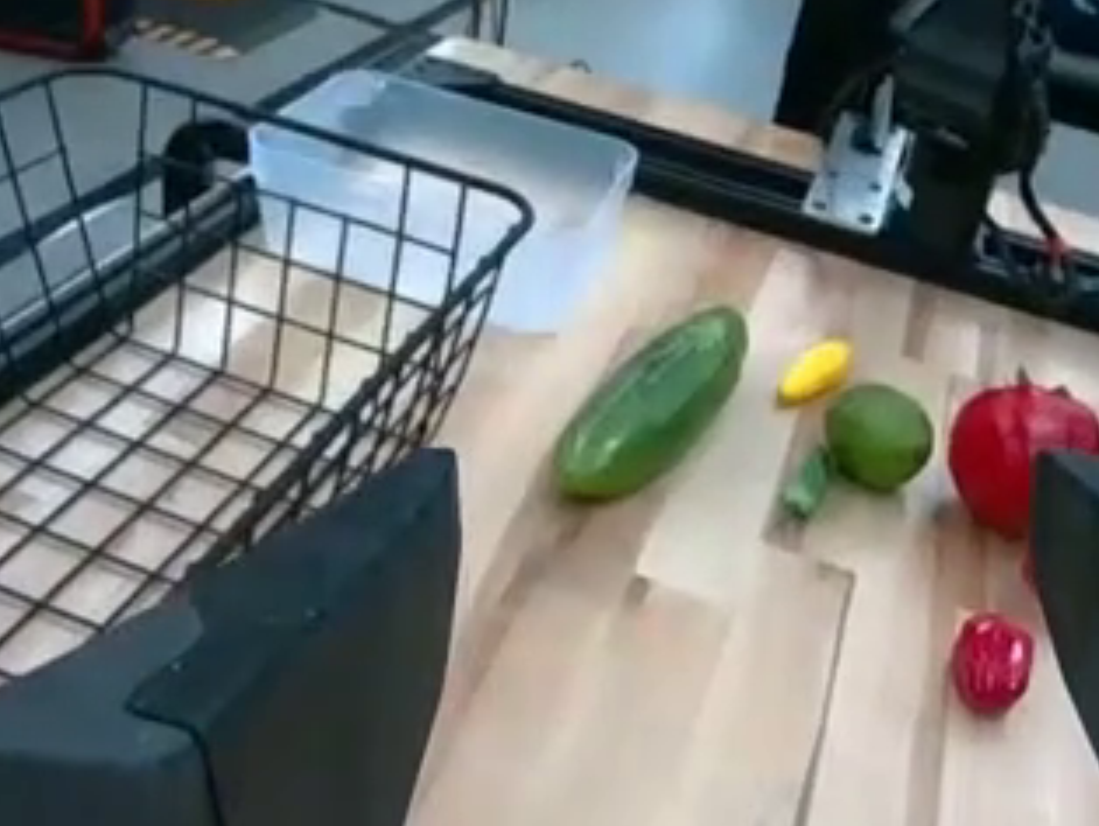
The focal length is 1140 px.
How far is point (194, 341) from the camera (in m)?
0.537
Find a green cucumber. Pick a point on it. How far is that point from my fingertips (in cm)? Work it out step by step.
Where the fingertips would meet: pixel (752, 496), depth ≈ 11.0 cm
Green cucumber: pixel (649, 411), depth ≈ 50.3 cm
Ahead = object depth - fingertip depth = 50.3 - 11.0 = 39.3 cm
Right of the fingertips ≈ -0.9 cm
Down from the fingertips ≈ 3.1 cm
Total distance = sqrt(ahead^2 + right^2 + down^2) = sqrt(39.3^2 + (-0.9)^2 + 3.1^2) = 39.4 cm
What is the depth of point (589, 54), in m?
3.307
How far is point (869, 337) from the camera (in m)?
0.654
